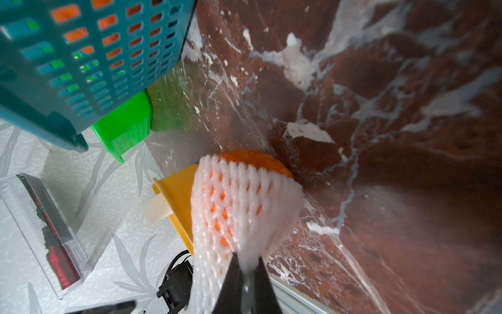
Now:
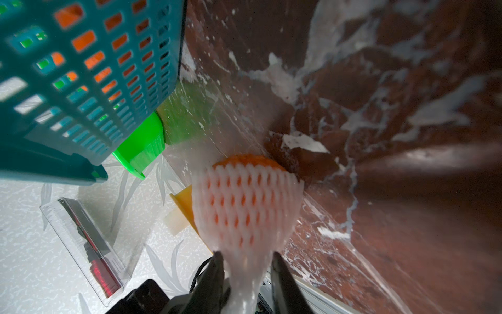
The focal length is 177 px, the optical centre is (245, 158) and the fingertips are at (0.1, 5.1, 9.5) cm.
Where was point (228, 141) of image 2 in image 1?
[224, 128]
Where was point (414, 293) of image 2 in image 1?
[394, 289]
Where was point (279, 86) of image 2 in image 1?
[293, 69]
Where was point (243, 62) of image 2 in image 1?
[258, 42]
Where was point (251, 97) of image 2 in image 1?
[260, 80]
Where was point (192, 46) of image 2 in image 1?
[202, 21]
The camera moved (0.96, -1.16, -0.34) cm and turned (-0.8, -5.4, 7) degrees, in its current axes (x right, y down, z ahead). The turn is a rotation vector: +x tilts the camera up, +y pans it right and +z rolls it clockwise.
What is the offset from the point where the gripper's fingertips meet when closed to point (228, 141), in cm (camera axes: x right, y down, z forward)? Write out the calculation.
Match in image 1: (224, 128)
Lens distortion: small, but non-square pixels can throw off triangulation
Depth: about 16.8 cm
Right of the camera = (x - centre x) * depth / focal length = (228 - 245) * 16.8 / 177 = -1.6 cm
Down from the camera = (y - centre y) * depth / focal length = (141 - 158) * 16.8 / 177 = -1.6 cm
Offset = (right, down, depth) - fingertips = (-1.6, -1.6, 16.8) - (0.1, 5.1, 9.5) = (-1.7, -6.7, 7.3) cm
Between the fingers? no
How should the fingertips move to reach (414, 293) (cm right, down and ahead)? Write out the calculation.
Match in image 1: (394, 289)
Lens distortion: small
Corrected for the turn = (394, 289) rotated by (0.8, 5.4, -7) degrees = (440, 276)
Shift in x = 440 - 414 = 26 px
Pixels from centre = 440 - 245 = 195 px
Depth = (focal length * move right - pixels from centre * move ahead) / shift = (177 * 0.96 - 195 * (-0.34)) / 26 = (169.92 - (-66.3)) / 26 = 236.22 / 26 = 9.1 cm
Right of the camera: about 8.7 cm
Down from the camera: about 6.5 cm
Offset = (right, down, depth) - fingertips = (8.7, 6.5, 9.1) - (0.1, 5.1, 9.5) = (8.6, 1.4, -0.4) cm
Between the fingers? no
